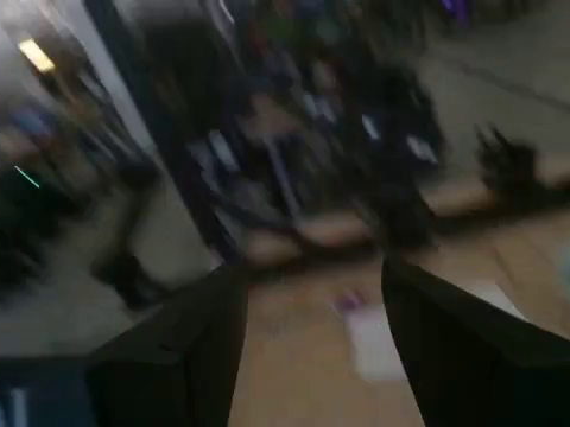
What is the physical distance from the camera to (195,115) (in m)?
1.978

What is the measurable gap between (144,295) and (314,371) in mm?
483

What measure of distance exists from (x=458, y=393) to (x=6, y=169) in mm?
3624

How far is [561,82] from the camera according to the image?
3075 millimetres

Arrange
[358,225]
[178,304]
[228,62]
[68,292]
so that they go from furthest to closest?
[68,292], [228,62], [358,225], [178,304]

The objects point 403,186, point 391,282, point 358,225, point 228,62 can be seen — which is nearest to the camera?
point 391,282

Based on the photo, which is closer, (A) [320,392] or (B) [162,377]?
(B) [162,377]

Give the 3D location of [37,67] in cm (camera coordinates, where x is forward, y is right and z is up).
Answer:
(324.5, -210.2, 124.4)

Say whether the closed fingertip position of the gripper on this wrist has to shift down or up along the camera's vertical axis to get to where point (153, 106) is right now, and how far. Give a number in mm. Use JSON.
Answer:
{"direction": "up", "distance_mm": 202}

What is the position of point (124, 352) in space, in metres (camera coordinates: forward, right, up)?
(0.058, -0.024, -0.021)

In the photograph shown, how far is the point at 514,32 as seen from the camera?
365.7cm

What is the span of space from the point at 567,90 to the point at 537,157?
9.170 ft

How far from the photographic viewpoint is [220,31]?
1942 mm

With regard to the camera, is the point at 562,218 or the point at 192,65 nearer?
the point at 562,218

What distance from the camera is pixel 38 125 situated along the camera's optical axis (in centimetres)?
320.2

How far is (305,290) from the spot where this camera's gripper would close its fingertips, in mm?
640

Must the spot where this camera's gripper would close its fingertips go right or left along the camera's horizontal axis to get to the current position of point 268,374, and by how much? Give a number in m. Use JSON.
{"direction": "left", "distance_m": 0.035}

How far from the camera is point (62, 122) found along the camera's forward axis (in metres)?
3.208

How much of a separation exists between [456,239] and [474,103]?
2826mm

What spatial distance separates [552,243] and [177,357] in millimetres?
731

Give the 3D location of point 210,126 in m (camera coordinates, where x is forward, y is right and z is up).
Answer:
(1.983, -0.381, 0.447)

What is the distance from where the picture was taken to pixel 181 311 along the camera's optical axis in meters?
0.073

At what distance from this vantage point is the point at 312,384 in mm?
554

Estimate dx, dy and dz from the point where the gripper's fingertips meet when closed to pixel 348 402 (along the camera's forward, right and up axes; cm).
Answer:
(40.4, 7.4, -23.4)

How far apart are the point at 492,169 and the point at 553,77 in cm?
312.8

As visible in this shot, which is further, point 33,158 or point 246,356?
point 33,158

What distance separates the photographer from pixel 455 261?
0.667 metres
